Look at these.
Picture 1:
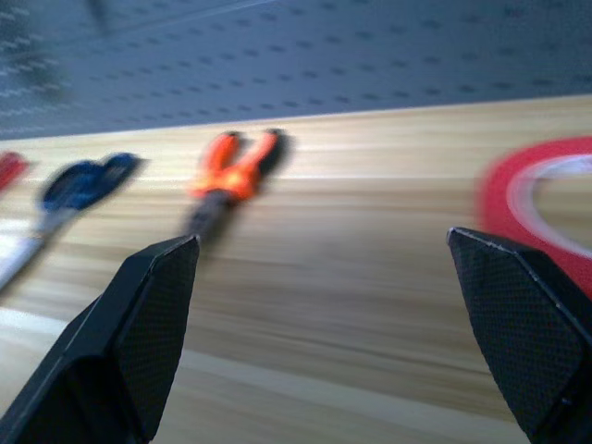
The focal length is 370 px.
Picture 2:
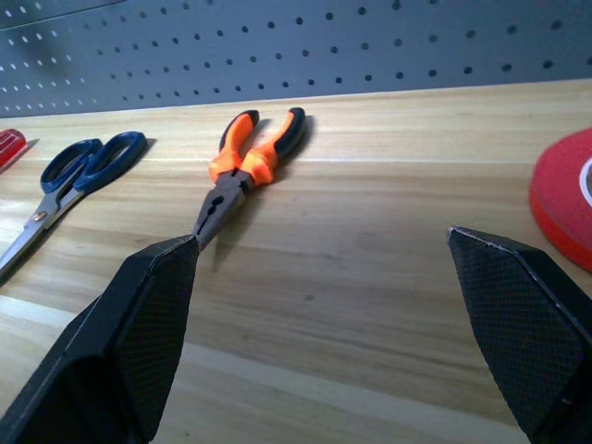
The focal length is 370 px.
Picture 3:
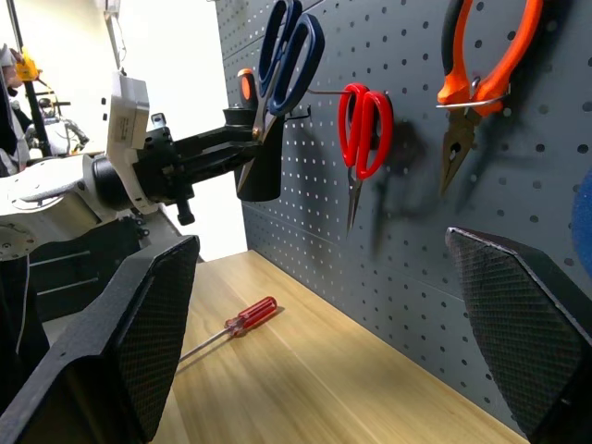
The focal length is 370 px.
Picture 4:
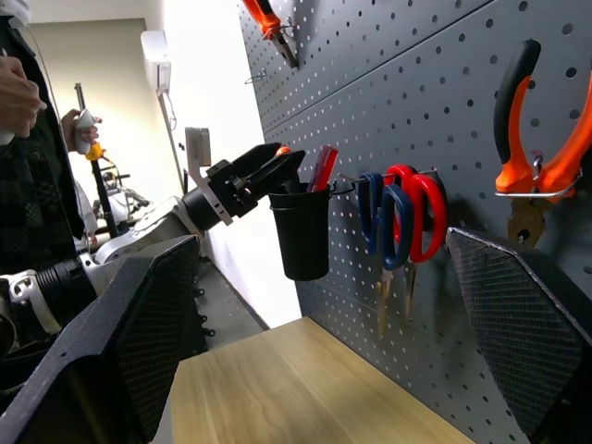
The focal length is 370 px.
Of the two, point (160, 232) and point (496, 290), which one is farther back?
Point (160, 232), by depth.
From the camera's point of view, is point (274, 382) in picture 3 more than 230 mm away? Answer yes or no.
yes
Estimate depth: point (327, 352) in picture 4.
Around 614 mm.
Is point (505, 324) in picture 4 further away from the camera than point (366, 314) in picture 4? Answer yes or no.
no
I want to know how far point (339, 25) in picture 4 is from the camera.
425 mm or so.
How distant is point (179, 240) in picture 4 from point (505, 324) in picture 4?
approx 78 mm
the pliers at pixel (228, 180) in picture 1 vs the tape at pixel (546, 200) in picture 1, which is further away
It's the pliers.
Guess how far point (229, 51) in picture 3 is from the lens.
I'd estimate 691 mm.
